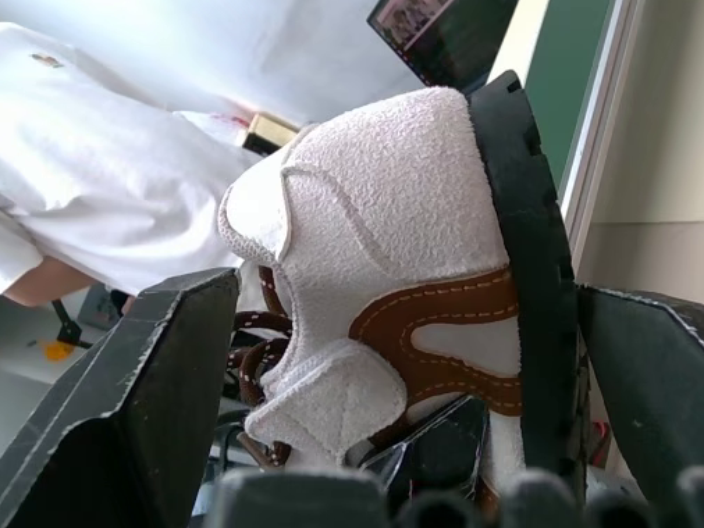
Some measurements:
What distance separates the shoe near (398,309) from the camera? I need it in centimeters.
Close to 10.1 centimeters.
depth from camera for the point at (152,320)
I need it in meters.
It's roughly 0.072 meters from the lens.
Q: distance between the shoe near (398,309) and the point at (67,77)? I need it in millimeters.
Close to 976 millimeters.
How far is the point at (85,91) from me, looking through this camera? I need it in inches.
I'd say 35.3 inches.
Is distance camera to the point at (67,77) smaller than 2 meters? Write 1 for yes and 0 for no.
1
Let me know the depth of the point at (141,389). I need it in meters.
It's about 0.062 meters away.
